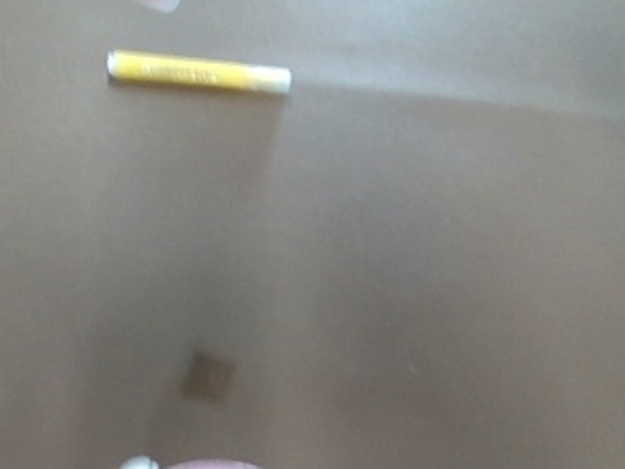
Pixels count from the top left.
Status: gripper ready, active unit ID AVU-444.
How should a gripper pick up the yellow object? Close gently across its narrow width near the middle, so it doesn't roll or tip.
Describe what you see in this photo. A slim yellow stick-like object with pale ends lies on a plain brownish surface, and there is a small dark brown patch lower down. Parts of a whitish and a pinkish-purple object show at the bottom edge, and a pale object is cut off at the top. The picture is rather blurry.
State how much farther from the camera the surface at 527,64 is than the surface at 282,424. 293 mm
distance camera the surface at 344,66 657 mm
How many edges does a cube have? Twelve edges
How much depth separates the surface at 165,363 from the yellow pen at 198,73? 174 mm
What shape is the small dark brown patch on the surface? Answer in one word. Square
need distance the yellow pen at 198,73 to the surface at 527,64 284 mm
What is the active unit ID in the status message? AVU-444
